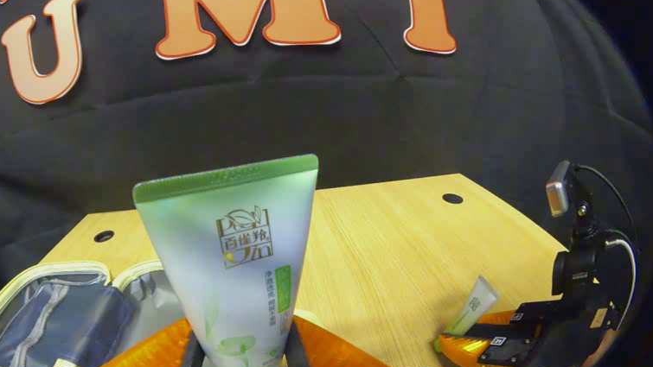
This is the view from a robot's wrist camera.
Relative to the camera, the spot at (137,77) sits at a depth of 45.4 centimetres.
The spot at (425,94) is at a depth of 67.6 centimetres.
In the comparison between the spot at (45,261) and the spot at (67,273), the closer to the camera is the spot at (67,273).
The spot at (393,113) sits 68.3 centimetres from the camera.
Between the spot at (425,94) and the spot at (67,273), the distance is 93.5 centimetres.
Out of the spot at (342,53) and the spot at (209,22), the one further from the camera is the spot at (342,53).
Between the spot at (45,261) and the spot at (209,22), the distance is 74.4 centimetres.
